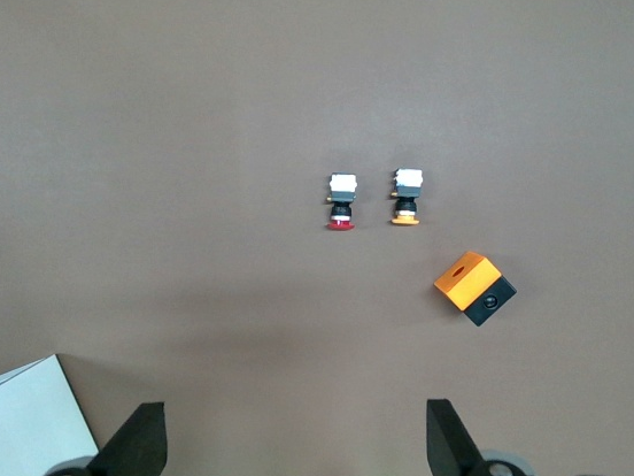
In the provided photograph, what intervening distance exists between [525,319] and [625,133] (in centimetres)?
30.3

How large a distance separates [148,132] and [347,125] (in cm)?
28.8

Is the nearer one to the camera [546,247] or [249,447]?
[546,247]

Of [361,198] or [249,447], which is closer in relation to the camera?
[361,198]

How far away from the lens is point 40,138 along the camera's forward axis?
2.152 feet

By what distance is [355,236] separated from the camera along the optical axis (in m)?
0.66

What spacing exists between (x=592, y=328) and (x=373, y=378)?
13.41 inches

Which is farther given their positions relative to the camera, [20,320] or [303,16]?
[20,320]

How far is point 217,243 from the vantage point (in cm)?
66.3

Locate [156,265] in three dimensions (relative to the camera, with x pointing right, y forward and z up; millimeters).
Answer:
(-240, 669, -41)

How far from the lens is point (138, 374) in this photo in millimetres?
686

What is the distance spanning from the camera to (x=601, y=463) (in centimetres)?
68.1

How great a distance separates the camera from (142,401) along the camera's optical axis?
2.263 ft

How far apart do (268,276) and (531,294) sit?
39.6cm

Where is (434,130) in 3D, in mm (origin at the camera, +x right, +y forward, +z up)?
(169, 638, 154)

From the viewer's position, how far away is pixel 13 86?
64.9 cm

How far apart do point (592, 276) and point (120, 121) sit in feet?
2.41

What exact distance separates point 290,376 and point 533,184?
0.46 metres

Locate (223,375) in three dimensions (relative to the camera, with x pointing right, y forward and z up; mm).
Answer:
(-144, 683, -212)

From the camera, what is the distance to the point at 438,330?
2.188 ft

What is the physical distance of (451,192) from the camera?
64.6 cm
